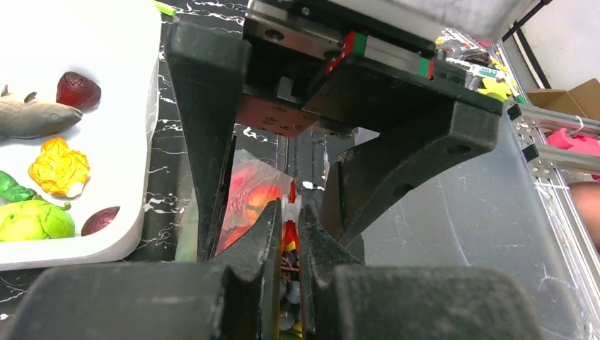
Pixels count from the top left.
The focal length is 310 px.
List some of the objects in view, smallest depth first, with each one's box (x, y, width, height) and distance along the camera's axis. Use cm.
- green toy pepper: [0, 199, 75, 43], 30.2 cm
- orange crumpled toy: [28, 137, 62, 61], 37.0 cm
- gray toy fish: [0, 85, 83, 55], 37.5 cm
- white plastic tray: [0, 0, 161, 271], 40.1 cm
- clear plastic bin: [362, 115, 237, 224], 54.3 cm
- pink plastic clamp: [547, 128, 53, 52], 66.9 cm
- cardboard box: [527, 79, 73, 41], 181.2 cm

